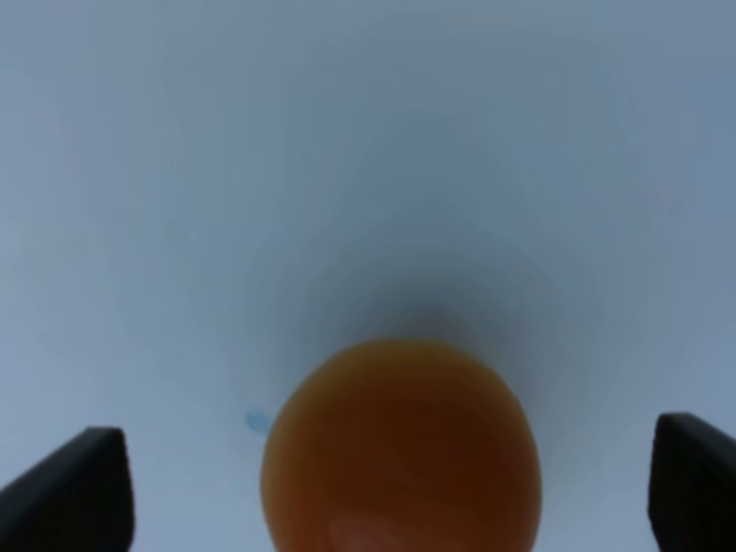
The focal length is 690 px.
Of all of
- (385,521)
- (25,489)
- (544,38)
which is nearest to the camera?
(25,489)

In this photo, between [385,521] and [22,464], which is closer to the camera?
[385,521]

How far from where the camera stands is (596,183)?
18.7 cm

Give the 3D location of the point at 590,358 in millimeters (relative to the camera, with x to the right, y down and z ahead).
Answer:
(62, 21, 192)

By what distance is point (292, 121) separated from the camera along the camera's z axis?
0.19 meters

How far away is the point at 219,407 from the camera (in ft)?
0.64

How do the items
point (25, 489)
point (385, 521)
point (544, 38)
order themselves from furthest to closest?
point (544, 38)
point (385, 521)
point (25, 489)

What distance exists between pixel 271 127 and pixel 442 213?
0.05 m

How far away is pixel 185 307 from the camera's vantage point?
192 millimetres

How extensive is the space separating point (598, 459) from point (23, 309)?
0.540 feet

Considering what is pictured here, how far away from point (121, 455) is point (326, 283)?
0.09 metres

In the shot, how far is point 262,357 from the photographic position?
193mm

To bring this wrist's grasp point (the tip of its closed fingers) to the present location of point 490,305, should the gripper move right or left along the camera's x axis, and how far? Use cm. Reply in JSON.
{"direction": "right", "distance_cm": 3.0}

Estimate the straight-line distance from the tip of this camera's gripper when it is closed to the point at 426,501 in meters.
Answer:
0.03

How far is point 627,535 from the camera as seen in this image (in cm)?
19.7

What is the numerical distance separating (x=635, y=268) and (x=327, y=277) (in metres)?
0.08

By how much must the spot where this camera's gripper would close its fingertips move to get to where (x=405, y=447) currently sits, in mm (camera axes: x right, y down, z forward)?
(4, 5, 29)

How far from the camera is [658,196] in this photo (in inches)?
7.38

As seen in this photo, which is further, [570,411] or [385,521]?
[570,411]

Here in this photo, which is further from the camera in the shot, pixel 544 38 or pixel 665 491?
pixel 544 38

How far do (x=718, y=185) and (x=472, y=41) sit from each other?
7.6cm

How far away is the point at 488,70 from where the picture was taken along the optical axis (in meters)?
0.18

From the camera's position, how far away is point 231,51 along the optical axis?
185mm

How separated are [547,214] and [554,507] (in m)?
0.08

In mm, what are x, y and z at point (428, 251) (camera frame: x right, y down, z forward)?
(17, -8, 190)

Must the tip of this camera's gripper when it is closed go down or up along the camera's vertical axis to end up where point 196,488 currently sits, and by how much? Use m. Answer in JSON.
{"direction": "down", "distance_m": 0.028}

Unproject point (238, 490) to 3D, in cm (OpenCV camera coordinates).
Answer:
(-3.6, 5.9, 19.7)
